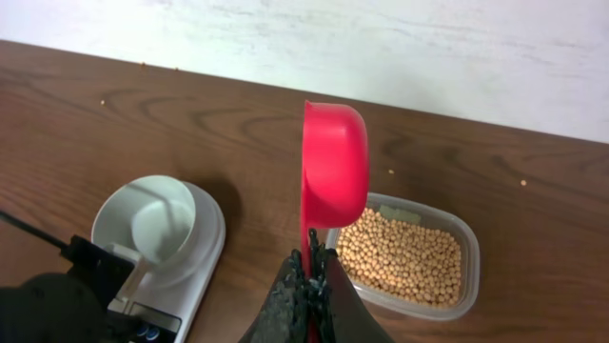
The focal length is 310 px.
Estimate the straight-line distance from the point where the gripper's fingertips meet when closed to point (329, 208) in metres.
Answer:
0.025

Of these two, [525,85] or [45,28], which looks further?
[45,28]

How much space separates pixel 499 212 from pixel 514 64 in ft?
0.675

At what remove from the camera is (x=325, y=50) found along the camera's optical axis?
0.481m

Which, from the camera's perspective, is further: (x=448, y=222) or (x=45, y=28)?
(x=45, y=28)

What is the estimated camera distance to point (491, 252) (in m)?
0.404

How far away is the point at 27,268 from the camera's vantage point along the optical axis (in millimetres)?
416

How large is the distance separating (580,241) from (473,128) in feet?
0.695

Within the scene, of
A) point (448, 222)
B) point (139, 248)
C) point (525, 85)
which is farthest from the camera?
point (525, 85)

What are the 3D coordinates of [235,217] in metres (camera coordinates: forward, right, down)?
(0.441, -0.094, 0.068)

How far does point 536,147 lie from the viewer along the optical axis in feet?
1.596

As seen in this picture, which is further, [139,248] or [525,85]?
[525,85]

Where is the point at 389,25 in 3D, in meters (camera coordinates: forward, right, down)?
(0.419, 0.120, -0.197)

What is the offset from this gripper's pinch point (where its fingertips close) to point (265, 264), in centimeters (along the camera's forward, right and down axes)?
(31.0, -4.8, 8.9)

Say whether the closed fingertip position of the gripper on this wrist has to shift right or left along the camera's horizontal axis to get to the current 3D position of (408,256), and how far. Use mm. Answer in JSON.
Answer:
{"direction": "right", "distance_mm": 122}

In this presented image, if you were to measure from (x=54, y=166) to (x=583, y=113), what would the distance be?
831mm

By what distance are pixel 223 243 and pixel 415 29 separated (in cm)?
38.6

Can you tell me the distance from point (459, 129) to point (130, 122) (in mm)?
566

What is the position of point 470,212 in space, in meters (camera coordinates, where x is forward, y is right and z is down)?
(0.432, 0.238, 0.061)

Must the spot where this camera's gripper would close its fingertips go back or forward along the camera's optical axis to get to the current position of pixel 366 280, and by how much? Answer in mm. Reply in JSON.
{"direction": "forward", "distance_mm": 240}

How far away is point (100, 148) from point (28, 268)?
201 millimetres

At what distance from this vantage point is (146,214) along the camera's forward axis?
40.2 cm

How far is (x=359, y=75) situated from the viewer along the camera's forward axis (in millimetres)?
503

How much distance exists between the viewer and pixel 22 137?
53.9cm

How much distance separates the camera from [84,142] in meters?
0.527

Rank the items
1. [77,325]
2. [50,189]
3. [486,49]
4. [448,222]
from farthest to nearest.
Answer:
[50,189] > [486,49] > [448,222] > [77,325]

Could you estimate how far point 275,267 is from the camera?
402mm
